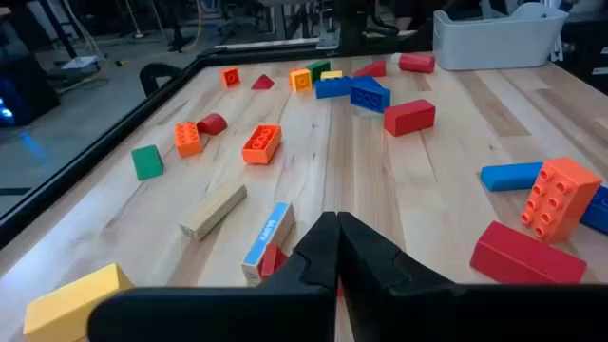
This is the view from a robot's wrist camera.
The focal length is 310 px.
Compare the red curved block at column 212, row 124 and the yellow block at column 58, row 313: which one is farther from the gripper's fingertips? the red curved block
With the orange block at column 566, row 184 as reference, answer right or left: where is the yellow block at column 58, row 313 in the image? left
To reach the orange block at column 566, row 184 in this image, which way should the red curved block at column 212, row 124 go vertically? down
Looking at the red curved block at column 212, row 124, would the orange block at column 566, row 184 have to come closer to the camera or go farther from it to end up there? farther
